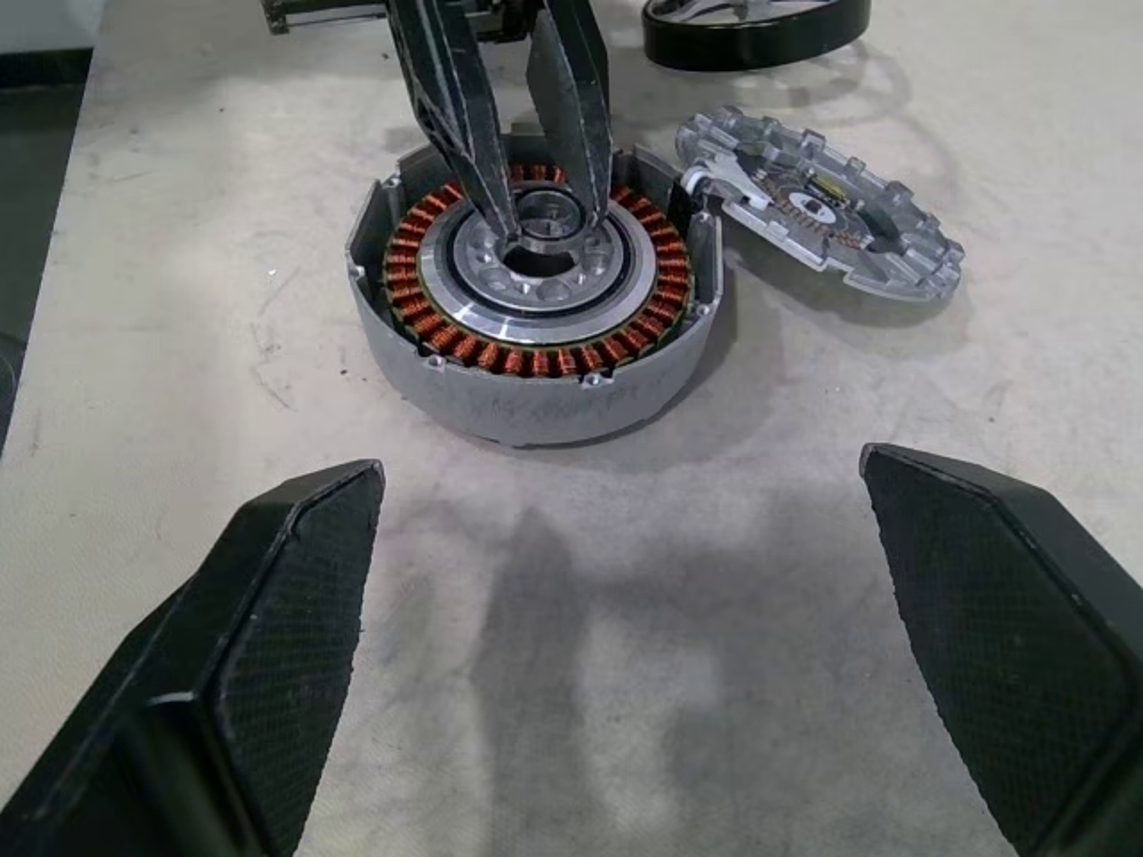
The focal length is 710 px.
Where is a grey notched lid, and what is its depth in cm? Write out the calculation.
Location: (825, 200)
Edge pixels: (685, 123), (956, 286)
Span in the image = √((956 - 685)² + (286 - 123)²) = 316 px
True span ≈ 8.7 cm
Distance = focal length · true span / span in the image = 710 · 8.7 / 316 = 19.5 cm
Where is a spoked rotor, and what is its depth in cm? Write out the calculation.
Location: (750, 59)
Edge pixels: (643, 36), (858, 36)
Span in the image = 858 - 643 = 215 px
True span ≈ 7.3 cm
Distance = focal length · true span / span in the image = 710 · 7.3 / 215 = 24.1 cm
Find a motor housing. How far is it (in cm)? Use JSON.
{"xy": [538, 382], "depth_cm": 14.3}
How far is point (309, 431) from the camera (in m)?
0.171
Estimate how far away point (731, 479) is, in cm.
16.6
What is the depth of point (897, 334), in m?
0.192
